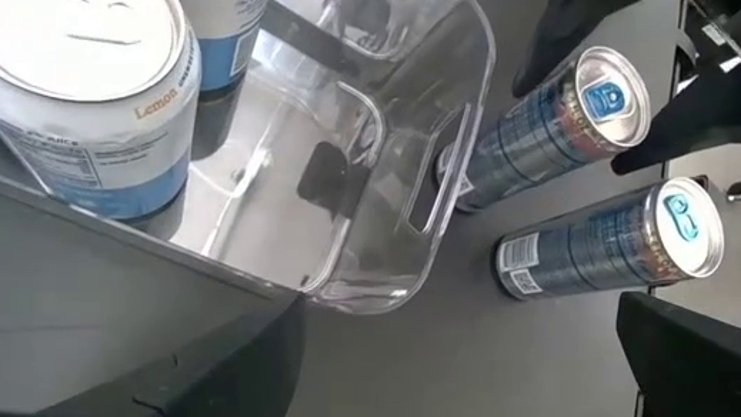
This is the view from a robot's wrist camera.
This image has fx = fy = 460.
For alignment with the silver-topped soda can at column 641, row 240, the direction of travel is right.
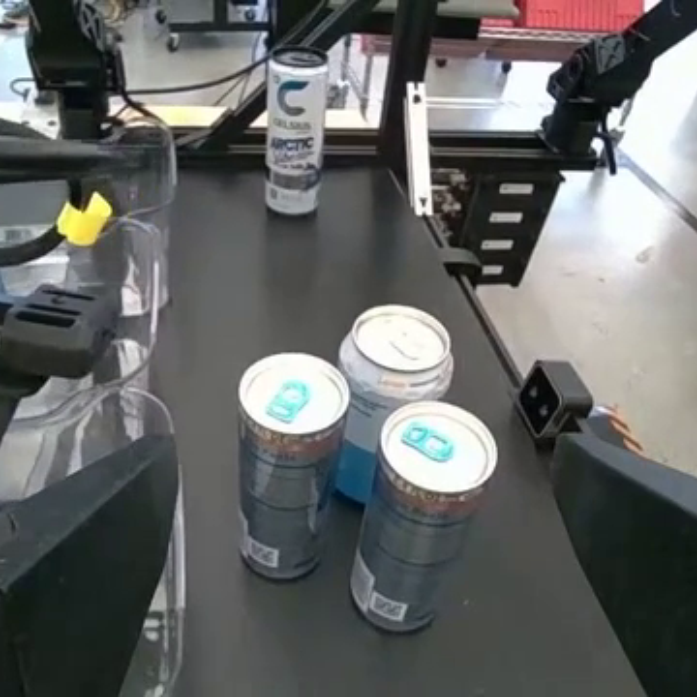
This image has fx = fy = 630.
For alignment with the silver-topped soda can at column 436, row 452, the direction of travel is right.
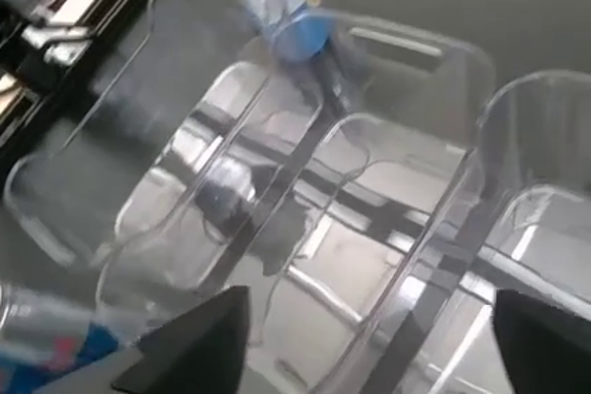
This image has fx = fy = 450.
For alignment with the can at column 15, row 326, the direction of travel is left.
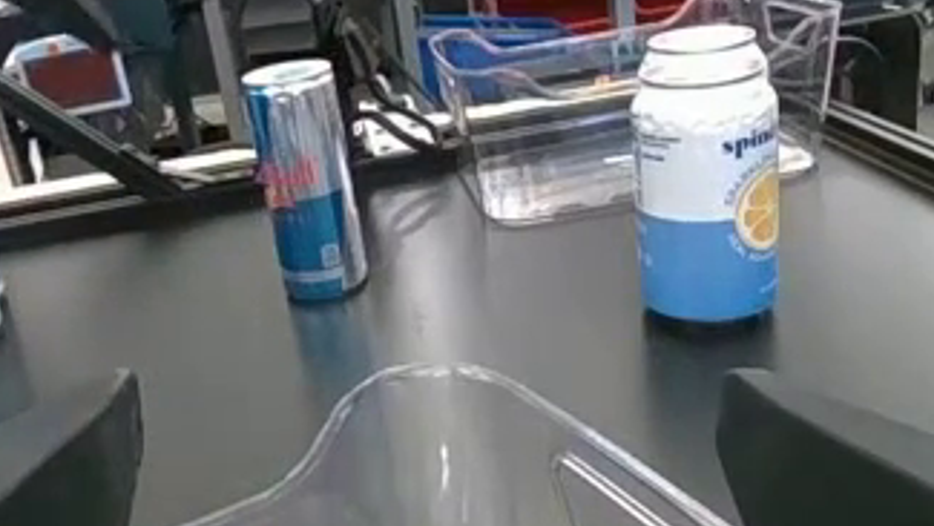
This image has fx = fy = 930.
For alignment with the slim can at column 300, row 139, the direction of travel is left.
